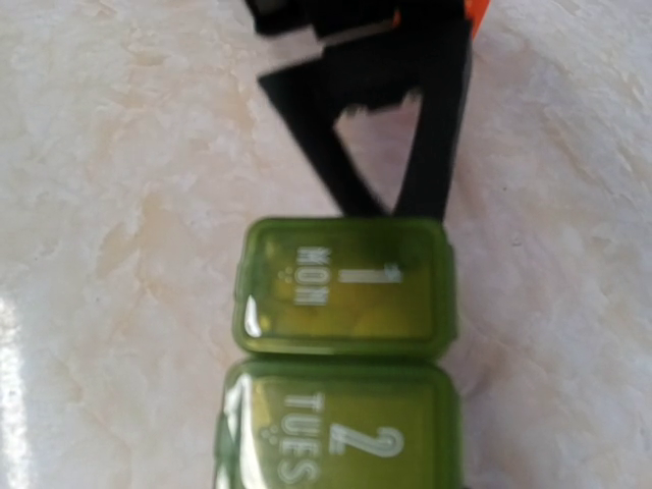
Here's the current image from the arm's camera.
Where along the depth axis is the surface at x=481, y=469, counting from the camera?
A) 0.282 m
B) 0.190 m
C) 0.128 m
B)

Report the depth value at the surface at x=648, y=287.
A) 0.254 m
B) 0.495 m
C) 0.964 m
A)

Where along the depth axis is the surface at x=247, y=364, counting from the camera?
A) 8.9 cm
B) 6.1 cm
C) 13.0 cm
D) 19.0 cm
A)

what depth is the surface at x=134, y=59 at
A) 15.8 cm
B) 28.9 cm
B)

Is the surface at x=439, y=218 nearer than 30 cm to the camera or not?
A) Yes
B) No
A)

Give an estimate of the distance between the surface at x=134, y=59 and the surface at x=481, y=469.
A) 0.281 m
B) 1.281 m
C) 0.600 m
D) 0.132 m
A)

